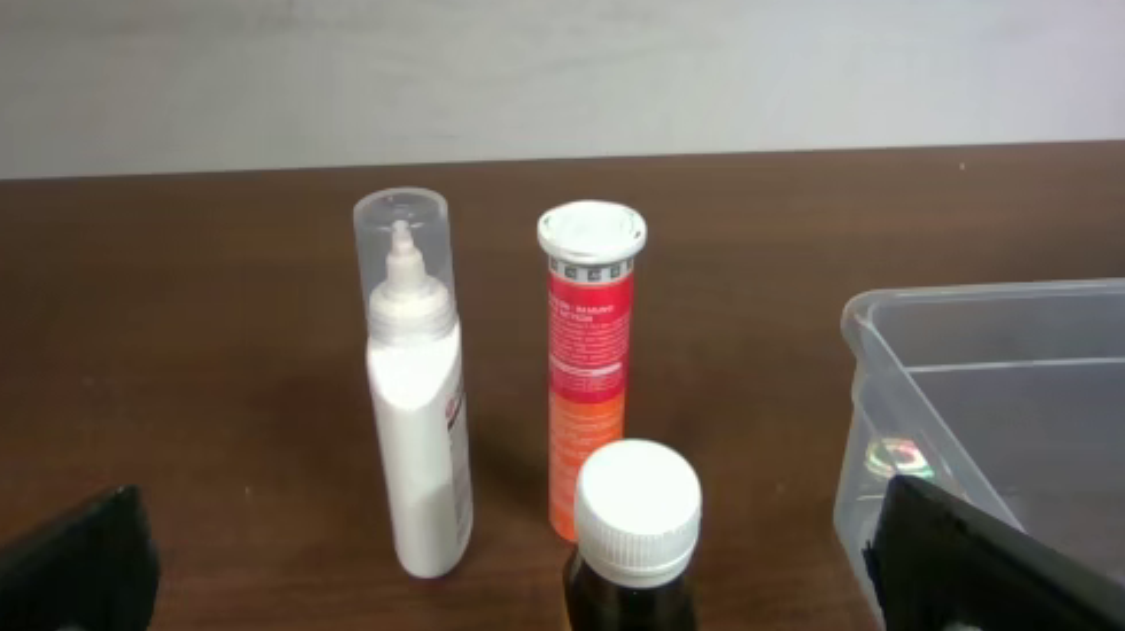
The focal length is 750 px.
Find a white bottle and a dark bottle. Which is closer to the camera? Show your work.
White bottle: at (414, 347), depth ≈ 24.3 cm
Dark bottle: at (639, 494), depth ≈ 17.5 cm
Depths: 17.5 < 24.3
Answer: dark bottle
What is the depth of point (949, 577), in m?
0.079
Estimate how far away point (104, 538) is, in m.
0.084
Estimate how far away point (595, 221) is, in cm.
24.0
